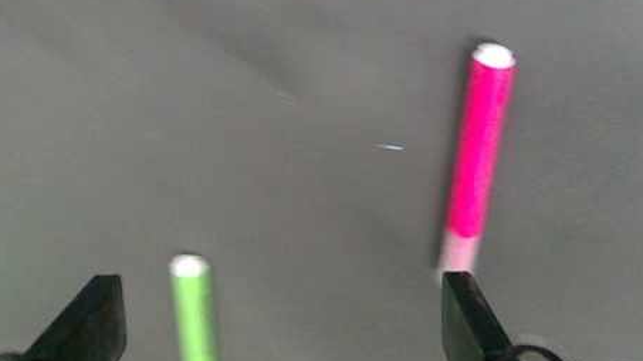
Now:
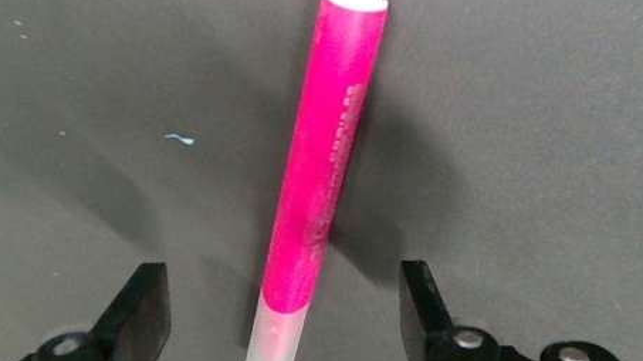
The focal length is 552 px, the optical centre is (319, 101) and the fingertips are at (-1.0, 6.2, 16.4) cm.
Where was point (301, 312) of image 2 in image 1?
[478, 239]
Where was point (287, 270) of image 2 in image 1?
[466, 208]
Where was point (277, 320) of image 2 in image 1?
[461, 243]
